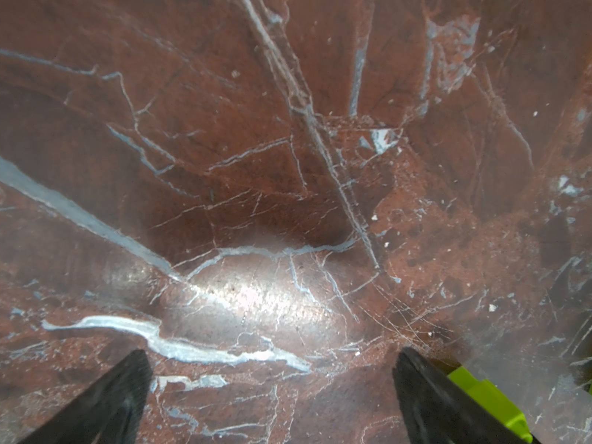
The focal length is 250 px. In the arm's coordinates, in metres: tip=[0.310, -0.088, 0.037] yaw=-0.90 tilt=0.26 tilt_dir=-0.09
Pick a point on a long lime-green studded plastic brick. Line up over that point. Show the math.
Long lime-green studded plastic brick: pixel (481, 390)
Where the gripper would land: (262, 314)
Gap right in the image ~ 0.115 m
Gap up in the image ~ -0.044 m
Image right, in the arm's axes = (cos(yaw), sin(yaw)) = (cos(-0.90), sin(-0.90)) = (0.622, -0.783)
Image up, in the arm's axes = (-sin(yaw), cos(yaw)) = (0.783, 0.622)
Move = gap right * image right + gap up * image up = 0.115 * (0.622, -0.783) + (-0.044) * (0.783, 0.622) = (0.037, -0.117) m
New position = tip + move = (0.310, -0.088) + (0.037, -0.117) = (0.347, -0.205) m
Length of the move = sqrt(0.037**2 + (-0.117)**2) = 0.123 m
Lined up to begin with (within 0.02 m)? 0.123 >= 0.02, so no
